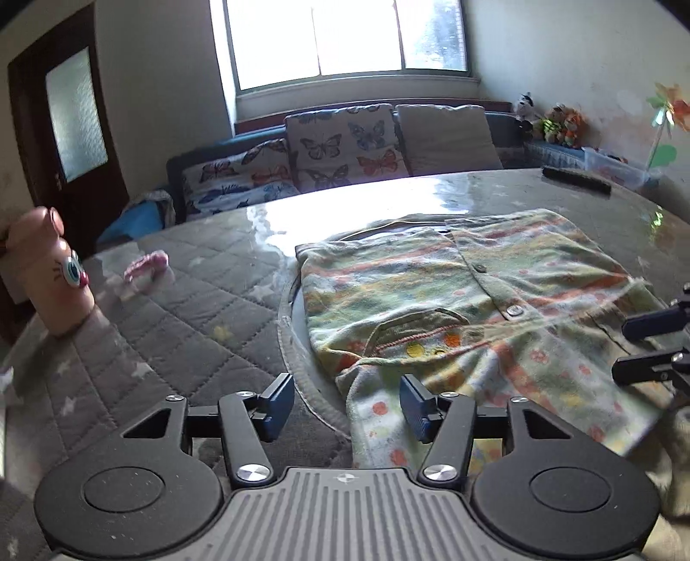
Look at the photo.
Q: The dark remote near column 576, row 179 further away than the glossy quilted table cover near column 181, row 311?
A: yes
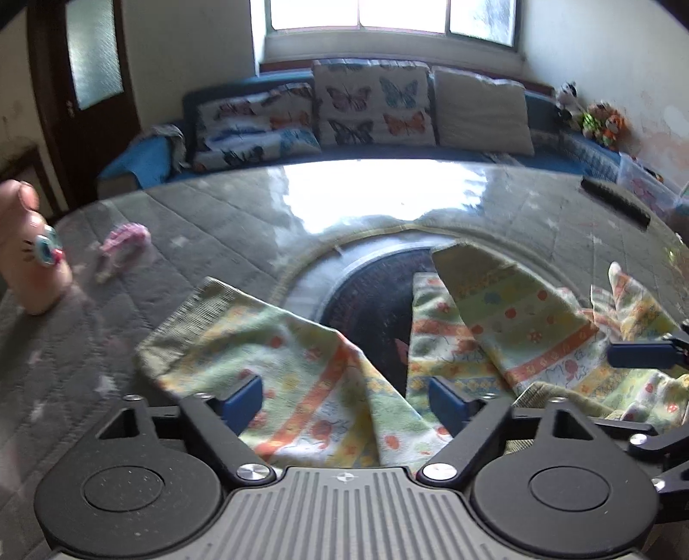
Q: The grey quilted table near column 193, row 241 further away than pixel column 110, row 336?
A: yes
